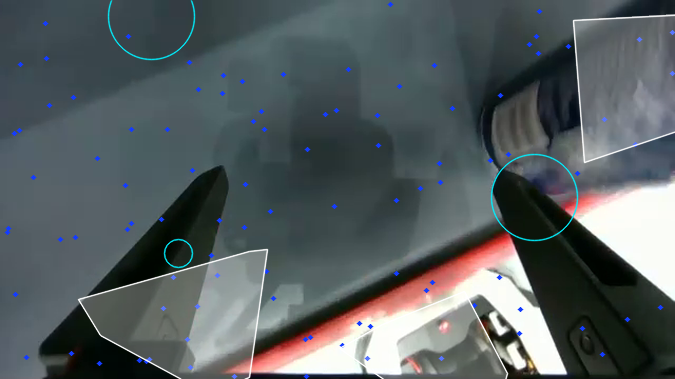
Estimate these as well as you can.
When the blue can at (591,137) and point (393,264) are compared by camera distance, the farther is point (393,264).
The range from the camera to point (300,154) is 6.6 in.
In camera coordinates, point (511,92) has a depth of 6.1 in.
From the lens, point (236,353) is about 6.2 in away.
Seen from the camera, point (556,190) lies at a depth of 5.8 in.
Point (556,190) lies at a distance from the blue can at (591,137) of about 1.5 in.
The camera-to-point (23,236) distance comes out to 6.3 in.
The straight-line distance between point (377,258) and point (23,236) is 6.5 in.
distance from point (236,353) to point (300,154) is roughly 3.8 in
